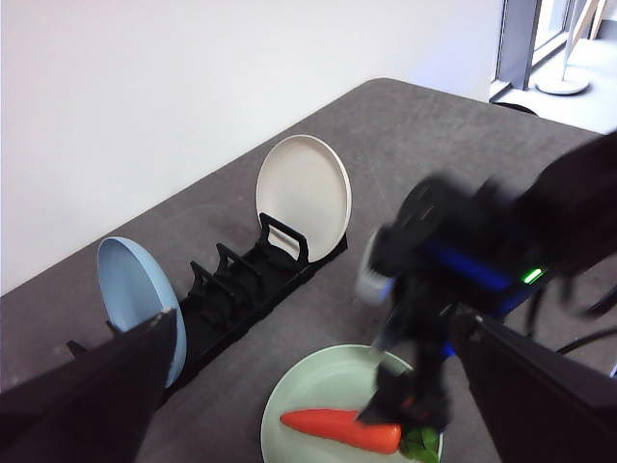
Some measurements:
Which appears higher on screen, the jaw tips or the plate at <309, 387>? the jaw tips
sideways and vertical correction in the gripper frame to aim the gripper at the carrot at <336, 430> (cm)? 2.4 centimetres right; 30.6 centimetres down
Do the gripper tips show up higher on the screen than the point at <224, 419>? yes
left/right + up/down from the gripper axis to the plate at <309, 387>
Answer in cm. 0.7 centimetres left; 30.3 centimetres down
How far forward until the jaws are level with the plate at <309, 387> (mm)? 332 millimetres
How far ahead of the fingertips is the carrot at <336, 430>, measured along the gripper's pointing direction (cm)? 26.6 centimetres
